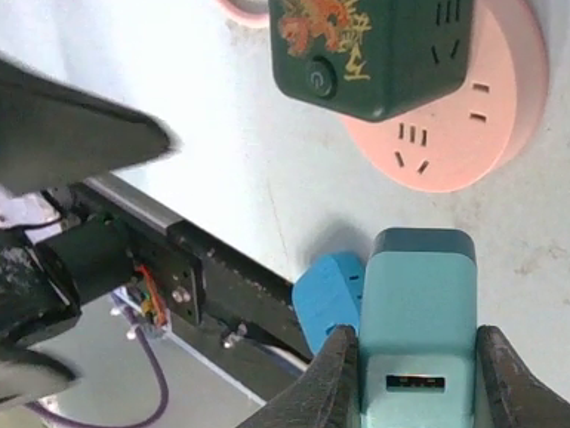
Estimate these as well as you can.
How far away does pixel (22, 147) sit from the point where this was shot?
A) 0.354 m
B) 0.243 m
B

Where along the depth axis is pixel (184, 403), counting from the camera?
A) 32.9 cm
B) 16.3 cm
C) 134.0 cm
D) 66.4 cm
D

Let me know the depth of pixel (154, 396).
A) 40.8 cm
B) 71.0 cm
B

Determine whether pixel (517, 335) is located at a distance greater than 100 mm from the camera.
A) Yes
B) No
A

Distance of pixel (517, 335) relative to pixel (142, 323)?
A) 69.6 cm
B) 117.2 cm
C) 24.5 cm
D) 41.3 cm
D

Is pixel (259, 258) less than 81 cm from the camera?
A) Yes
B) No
A

